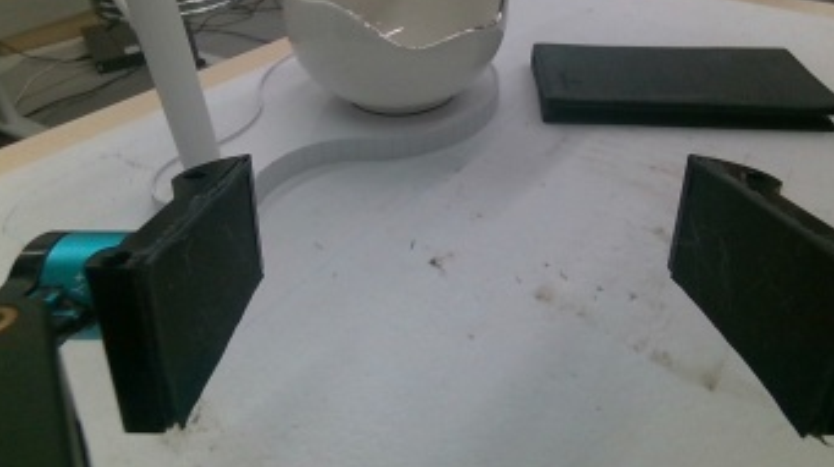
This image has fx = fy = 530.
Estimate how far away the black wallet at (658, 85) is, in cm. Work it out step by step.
Physical span ≈ 18.9 cm
Opposite edges: (536, 82), (827, 90)
Span in the image = √((827 − 536)² + (90 − 82)²) = 291 px
Depth = focal length × physical span / span in the image = 530 × 18.9 / 291 = 34.4 cm
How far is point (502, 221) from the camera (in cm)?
27.3
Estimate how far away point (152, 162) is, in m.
0.32
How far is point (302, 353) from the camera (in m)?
0.21
